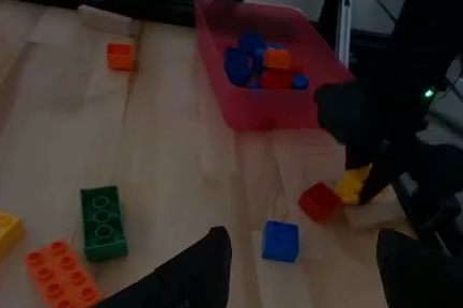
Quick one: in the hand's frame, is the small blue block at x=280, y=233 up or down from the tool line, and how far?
Move the gripper 9.8 centimetres down.
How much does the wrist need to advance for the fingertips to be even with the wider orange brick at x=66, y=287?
Roughly 11.5 centimetres.
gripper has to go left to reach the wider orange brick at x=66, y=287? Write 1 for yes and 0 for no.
1
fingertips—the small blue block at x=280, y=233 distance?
It's 22.1 centimetres.
